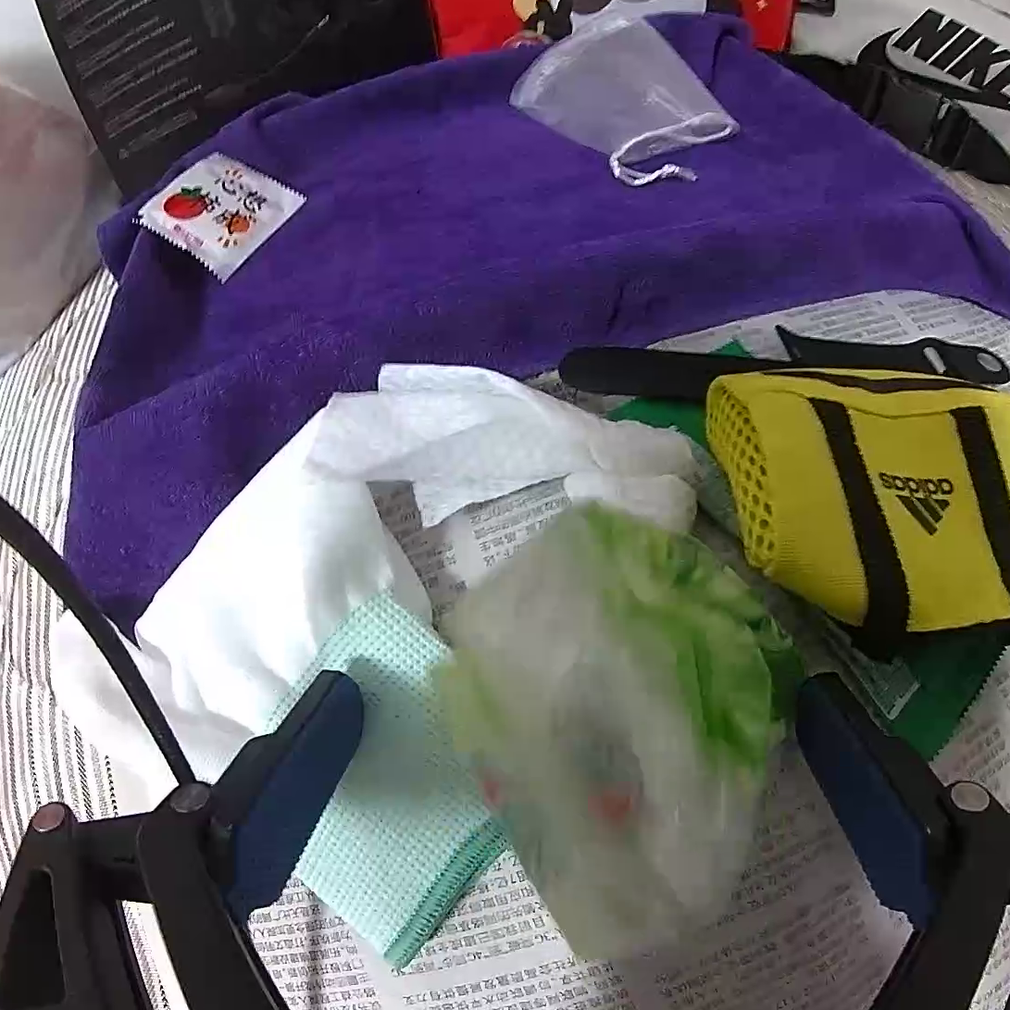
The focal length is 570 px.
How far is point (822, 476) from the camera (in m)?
0.117
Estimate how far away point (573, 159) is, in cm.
22.0
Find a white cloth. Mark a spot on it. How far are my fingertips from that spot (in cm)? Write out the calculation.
Where the fingertips would meet: pixel (578, 668), depth ≈ 13.1 cm
White cloth: pixel (467, 435), depth ≈ 12.5 cm
Forward = object depth - fingertip depth = 12.5 - 13.1 = -0.6 cm
Right of the fingertips ≈ -2.5 cm
Down from the fingertips ≈ -5.4 cm
Distance = sqrt(forward^2 + right^2 + down^2) = sqrt((-0.6)^2 + (-2.5)^2 + (-5.4)^2) = 6.0 cm
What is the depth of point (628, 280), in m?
0.152
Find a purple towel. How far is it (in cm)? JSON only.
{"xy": [451, 230], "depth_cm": 19.8}
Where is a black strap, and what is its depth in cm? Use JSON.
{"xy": [976, 440], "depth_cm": 12.6}
